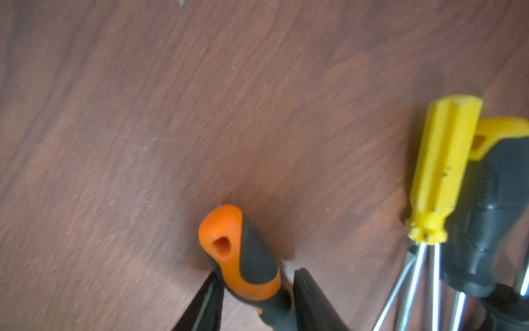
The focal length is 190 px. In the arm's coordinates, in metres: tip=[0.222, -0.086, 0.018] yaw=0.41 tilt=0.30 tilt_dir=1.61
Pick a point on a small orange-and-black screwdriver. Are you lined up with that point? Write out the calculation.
Small orange-and-black screwdriver: pixel (243, 258)
Where the gripper would land: (261, 274)
Error right in the picture ≈ -0.008 m
Error up in the picture ≈ 0.021 m
Picture right, in the arm's axes = (cos(yaw), sin(yaw)) = (cos(0.41), sin(0.41)) = (0.917, 0.399)
Picture up, in the arm's axes = (-sin(yaw), cos(yaw)) = (-0.399, 0.917)
Move = error right × picture right + error up × picture up = -0.008 × (0.917, 0.399) + 0.021 × (-0.399, 0.917) = (-0.016, 0.016) m
Goal = tip + move = (0.222, -0.086) + (-0.016, 0.016) = (0.206, -0.070) m
Length of the move = √((-0.016)² + 0.016²) = 0.023 m
Lined up (within 0.02 m)? 0.023 ≥ 0.02, so no
